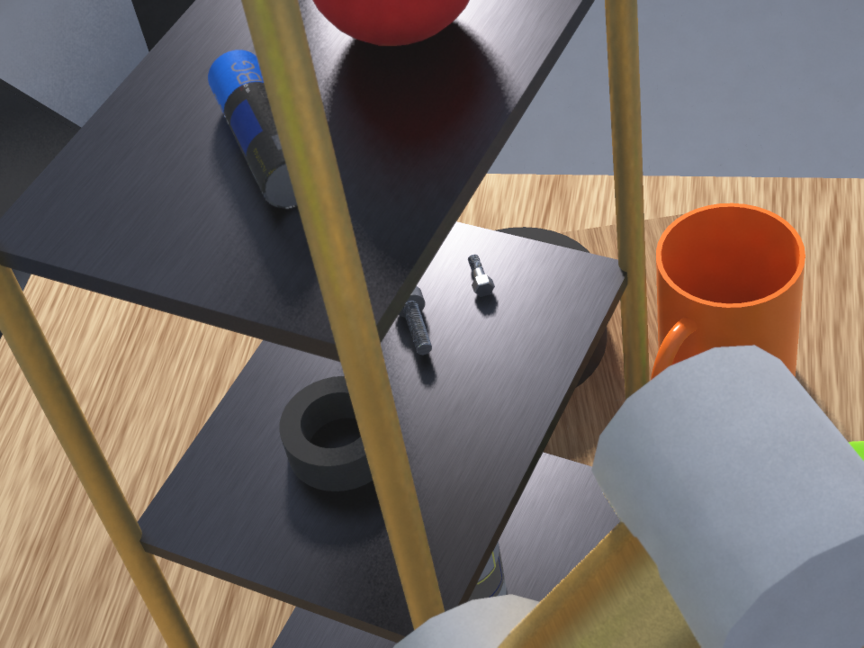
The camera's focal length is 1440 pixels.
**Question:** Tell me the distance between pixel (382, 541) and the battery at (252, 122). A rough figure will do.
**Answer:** 21 centimeters

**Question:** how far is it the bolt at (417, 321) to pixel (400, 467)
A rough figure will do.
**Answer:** 21 centimeters

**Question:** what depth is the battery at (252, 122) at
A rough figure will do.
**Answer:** 50 centimeters

